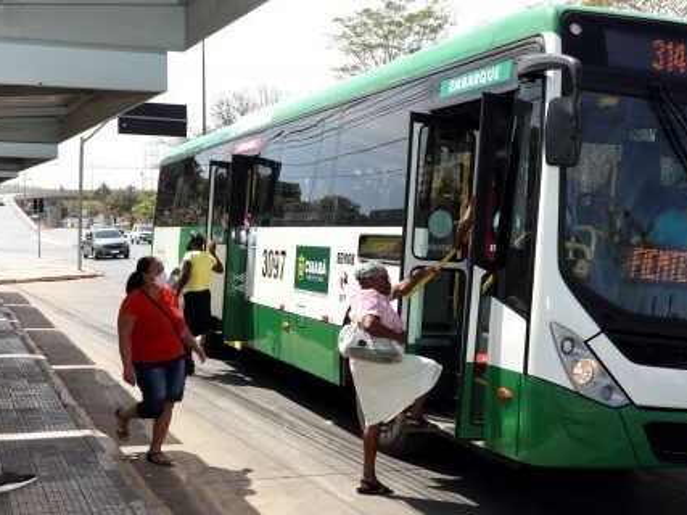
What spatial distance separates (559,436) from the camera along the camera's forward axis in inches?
196

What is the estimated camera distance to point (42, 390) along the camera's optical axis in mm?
8706

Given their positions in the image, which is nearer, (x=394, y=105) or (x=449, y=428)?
(x=449, y=428)

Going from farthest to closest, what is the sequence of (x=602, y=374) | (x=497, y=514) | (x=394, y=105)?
(x=394, y=105) > (x=497, y=514) > (x=602, y=374)

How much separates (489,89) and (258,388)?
560 centimetres

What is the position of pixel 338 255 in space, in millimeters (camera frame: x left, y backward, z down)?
(43, -8016, -21)

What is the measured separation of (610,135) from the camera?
5.14 metres

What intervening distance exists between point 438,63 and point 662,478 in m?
3.50

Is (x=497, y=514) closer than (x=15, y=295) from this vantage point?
Yes

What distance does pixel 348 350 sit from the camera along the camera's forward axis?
5970 millimetres

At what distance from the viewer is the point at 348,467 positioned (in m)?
6.95

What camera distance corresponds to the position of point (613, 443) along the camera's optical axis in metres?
4.95

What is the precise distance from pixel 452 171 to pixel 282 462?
2621 mm

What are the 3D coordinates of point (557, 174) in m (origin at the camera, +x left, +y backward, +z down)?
(-1.21, -5.10, -0.47)

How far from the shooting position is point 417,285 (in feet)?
20.3

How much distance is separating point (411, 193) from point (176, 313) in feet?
6.37

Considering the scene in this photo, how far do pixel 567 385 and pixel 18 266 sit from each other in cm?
3391

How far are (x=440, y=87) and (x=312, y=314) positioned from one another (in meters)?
2.92

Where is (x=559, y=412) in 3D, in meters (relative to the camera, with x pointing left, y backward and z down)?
(-1.18, -4.97, 0.85)

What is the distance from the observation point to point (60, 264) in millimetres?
38164

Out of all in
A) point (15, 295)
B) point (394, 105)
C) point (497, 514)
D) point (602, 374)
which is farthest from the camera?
point (15, 295)

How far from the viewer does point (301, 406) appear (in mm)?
9338

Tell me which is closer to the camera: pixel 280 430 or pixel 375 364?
pixel 375 364
